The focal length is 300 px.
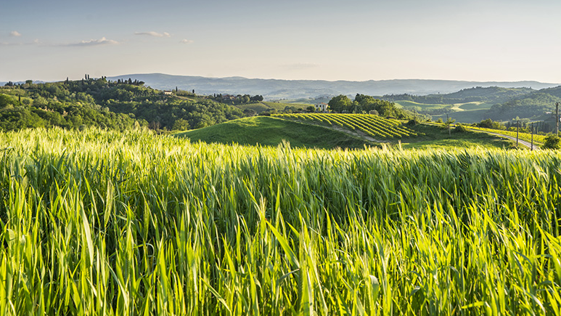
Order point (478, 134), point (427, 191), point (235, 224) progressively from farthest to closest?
point (478, 134) → point (427, 191) → point (235, 224)

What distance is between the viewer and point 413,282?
1.47 m

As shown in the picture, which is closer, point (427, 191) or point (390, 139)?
point (427, 191)

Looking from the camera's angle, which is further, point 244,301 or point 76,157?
point 76,157

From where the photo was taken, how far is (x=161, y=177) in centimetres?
311

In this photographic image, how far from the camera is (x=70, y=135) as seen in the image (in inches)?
325

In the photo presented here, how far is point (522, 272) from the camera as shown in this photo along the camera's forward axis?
1.42m

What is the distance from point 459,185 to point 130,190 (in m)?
3.60

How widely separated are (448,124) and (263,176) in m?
73.6

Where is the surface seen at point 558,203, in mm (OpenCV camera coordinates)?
(2753, 446, 2940)

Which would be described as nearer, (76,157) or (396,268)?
(396,268)

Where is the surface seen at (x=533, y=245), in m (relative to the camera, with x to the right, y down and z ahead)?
(1.64, 0.57, 1.92)

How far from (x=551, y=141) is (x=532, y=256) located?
67.8m

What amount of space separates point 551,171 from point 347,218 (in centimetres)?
299

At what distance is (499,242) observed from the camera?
5.89 feet

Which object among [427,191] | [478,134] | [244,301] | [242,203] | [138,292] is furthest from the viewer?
[478,134]

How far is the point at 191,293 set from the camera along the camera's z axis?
4.23ft

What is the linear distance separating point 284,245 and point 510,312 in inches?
39.3

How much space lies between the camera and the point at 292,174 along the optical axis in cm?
319

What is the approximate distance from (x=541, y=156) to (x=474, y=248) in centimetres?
439

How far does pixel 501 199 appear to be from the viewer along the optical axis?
311cm

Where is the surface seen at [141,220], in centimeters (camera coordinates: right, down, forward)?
(-114, 51, 242)

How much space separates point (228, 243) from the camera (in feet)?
6.56
